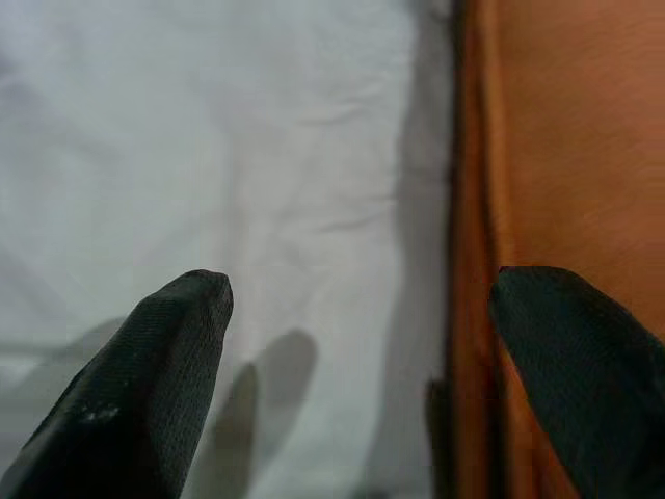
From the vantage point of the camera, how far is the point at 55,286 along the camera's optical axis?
128 mm

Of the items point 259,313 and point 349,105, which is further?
point 349,105

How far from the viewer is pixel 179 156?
154 millimetres

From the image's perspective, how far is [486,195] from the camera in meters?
0.201

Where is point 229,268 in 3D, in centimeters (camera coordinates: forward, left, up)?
(15.1, 3.7, -0.7)

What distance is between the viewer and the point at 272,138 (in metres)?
0.175

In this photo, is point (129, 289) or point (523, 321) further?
point (129, 289)

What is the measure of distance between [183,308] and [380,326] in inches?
4.27

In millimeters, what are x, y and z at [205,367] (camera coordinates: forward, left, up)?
(84, 25, -23)

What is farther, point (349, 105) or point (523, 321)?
point (349, 105)

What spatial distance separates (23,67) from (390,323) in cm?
16.2

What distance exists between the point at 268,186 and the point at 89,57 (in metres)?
0.078

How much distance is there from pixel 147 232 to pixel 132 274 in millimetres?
15

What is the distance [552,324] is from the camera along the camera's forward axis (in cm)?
7.9

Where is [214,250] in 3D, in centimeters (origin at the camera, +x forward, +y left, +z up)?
(15.0, 4.2, 0.0)

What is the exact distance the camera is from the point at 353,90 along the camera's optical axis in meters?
0.203

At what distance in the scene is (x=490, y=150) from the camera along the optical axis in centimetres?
20.7

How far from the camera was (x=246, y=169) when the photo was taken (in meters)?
0.165

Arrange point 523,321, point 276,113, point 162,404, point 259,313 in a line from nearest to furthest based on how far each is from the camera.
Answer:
point 162,404 < point 523,321 < point 259,313 < point 276,113

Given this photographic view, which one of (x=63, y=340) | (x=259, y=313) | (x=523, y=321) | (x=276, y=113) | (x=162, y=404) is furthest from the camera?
(x=276, y=113)

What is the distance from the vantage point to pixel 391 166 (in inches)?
7.82

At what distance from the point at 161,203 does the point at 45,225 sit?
0.035 m

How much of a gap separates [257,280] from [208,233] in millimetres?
24
